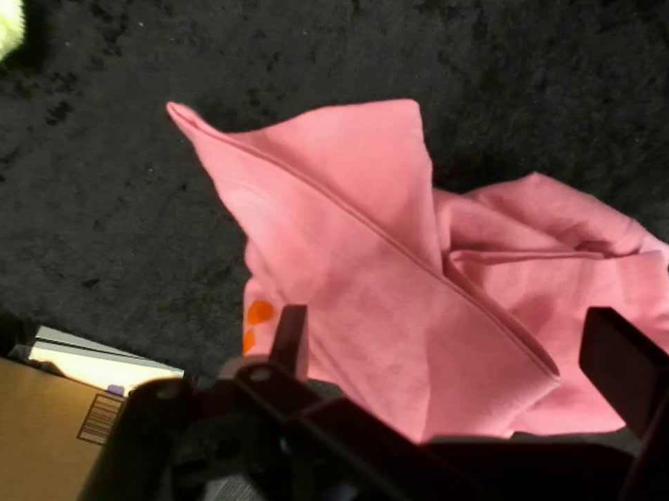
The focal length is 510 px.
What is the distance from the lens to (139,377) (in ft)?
2.298

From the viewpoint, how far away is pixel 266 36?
0.200 meters

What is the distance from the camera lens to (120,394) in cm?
70.9

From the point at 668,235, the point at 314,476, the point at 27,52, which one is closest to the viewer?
the point at 314,476

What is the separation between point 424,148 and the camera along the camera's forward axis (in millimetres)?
208

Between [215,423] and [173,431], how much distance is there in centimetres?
1.6

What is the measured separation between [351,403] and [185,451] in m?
0.032

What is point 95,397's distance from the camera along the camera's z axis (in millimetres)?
685

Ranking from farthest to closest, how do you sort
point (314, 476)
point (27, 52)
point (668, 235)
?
point (668, 235) > point (27, 52) > point (314, 476)

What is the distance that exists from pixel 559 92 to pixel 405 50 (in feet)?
0.229

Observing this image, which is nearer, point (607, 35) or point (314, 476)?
point (314, 476)

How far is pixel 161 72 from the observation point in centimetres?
20.5

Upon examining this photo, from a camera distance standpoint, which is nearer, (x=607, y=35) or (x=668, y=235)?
(x=607, y=35)

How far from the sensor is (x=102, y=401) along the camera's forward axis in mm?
687

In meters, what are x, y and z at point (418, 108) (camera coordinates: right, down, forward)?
(0.034, -0.058, 0.205)

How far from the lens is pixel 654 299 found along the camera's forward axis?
221 mm

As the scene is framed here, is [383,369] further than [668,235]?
No

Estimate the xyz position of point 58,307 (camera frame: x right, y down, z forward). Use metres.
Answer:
(-0.138, 0.029, 0.260)

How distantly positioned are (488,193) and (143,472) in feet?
0.597

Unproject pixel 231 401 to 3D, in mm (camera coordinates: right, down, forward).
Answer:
(-22, 33, 112)

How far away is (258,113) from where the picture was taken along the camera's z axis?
0.215 meters

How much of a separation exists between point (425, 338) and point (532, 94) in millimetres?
114

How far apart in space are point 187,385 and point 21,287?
0.611ft
